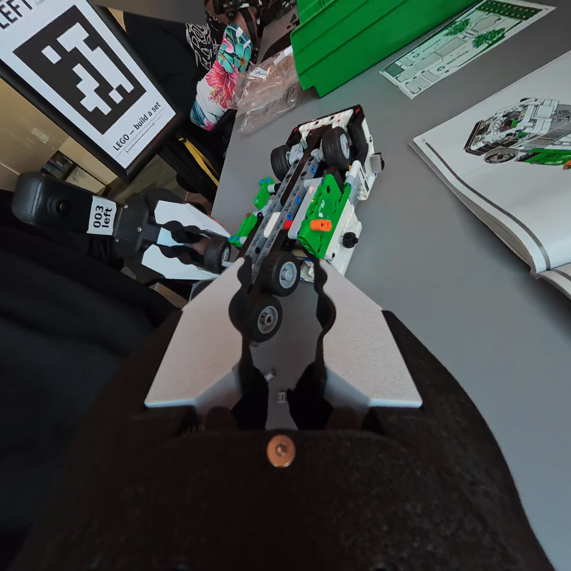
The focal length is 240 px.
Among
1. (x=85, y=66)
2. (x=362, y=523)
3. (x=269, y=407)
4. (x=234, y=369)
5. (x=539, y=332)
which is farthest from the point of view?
(x=85, y=66)

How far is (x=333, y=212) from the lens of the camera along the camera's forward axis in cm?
18.4

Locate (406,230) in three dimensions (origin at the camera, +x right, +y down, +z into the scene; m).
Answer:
(0.112, -0.051, 0.222)

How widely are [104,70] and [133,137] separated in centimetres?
12.0

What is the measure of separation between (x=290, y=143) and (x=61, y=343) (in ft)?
1.11

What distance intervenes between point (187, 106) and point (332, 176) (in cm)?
92.9

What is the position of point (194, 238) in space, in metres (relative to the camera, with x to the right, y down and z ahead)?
(-0.102, -0.053, 0.267)

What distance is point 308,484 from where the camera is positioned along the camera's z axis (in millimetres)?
45

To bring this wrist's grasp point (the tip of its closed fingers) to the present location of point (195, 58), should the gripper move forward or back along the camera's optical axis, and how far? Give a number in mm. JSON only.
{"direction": "forward", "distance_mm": 671}

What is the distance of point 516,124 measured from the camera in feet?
0.69

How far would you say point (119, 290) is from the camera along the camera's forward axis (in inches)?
15.42

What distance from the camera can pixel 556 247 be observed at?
14.7 cm

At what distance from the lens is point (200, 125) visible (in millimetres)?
881

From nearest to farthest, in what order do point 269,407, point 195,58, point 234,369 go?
1. point 234,369
2. point 269,407
3. point 195,58

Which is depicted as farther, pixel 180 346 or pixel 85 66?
pixel 85 66

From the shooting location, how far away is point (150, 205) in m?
0.26

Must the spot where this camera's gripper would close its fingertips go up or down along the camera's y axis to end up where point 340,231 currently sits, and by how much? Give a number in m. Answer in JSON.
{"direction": "up", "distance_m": 0.028}

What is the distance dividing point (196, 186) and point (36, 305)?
0.59m

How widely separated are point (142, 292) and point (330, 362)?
43.4 centimetres

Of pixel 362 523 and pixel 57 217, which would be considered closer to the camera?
pixel 362 523

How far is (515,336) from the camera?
149 mm

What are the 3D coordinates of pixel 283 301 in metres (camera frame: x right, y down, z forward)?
(-0.002, 0.018, 0.259)

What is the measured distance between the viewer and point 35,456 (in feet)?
0.73

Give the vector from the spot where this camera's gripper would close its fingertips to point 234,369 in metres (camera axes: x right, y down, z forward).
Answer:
(-0.014, 0.040, -0.082)

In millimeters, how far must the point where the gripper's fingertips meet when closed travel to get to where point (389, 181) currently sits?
184

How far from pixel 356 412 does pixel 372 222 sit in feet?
0.72

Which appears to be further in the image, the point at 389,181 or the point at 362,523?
the point at 389,181
